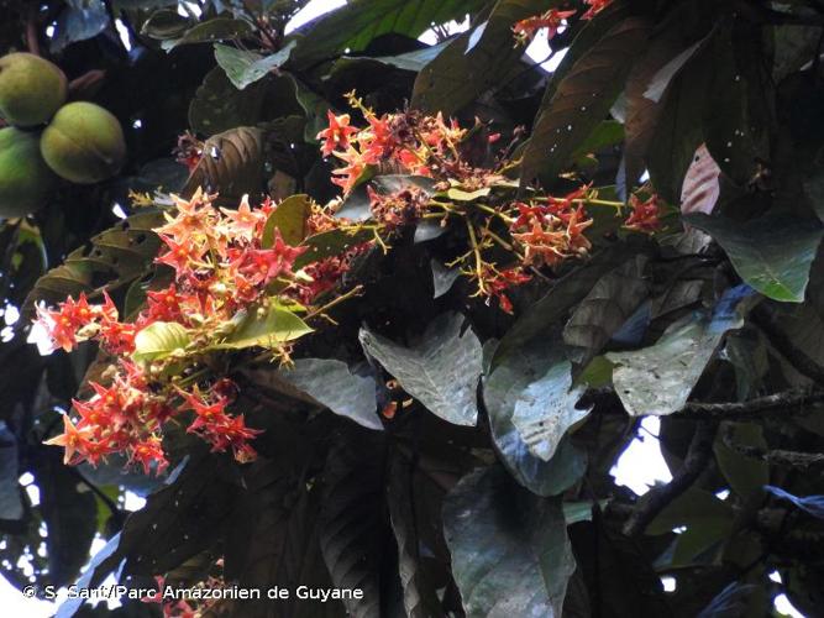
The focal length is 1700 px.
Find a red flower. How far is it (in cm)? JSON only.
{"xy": [266, 261], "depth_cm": 112.6}
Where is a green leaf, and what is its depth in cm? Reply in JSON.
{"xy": [582, 99], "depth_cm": 116.3}
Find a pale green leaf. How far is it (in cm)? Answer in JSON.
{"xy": [435, 367], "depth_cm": 114.3}
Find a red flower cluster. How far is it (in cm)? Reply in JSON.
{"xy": [194, 318], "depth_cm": 112.4}
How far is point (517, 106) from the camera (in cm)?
144.5
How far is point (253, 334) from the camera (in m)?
1.120
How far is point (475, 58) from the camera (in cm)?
125.2
